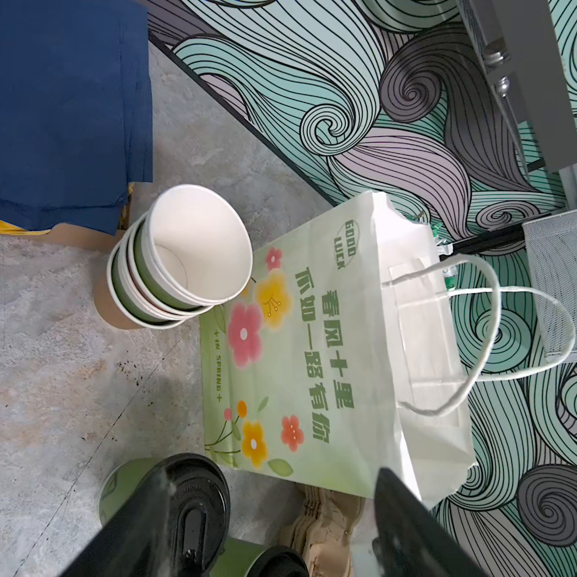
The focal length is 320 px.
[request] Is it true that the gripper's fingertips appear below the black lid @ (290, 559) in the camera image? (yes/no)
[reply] No.
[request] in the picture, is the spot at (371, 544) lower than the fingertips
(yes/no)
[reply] Yes.
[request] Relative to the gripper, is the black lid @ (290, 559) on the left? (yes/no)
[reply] No.
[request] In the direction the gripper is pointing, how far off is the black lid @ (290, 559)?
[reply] 11 centimetres.
